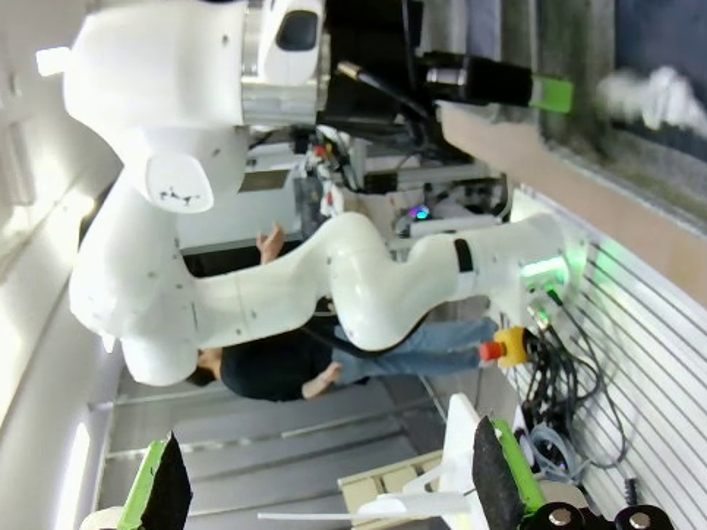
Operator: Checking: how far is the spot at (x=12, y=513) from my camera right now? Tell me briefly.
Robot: 1.93 m or so.
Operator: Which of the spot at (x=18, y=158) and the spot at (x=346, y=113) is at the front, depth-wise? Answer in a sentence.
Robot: That would be the spot at (x=346, y=113).
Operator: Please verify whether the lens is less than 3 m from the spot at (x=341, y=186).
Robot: yes
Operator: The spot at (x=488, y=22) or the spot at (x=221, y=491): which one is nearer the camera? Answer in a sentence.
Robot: The spot at (x=488, y=22) is closer.
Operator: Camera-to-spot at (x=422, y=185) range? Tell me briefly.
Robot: Somewhere near 2.48 m.
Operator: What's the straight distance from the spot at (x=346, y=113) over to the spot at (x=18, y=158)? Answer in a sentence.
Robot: The distance is about 3.11 m.
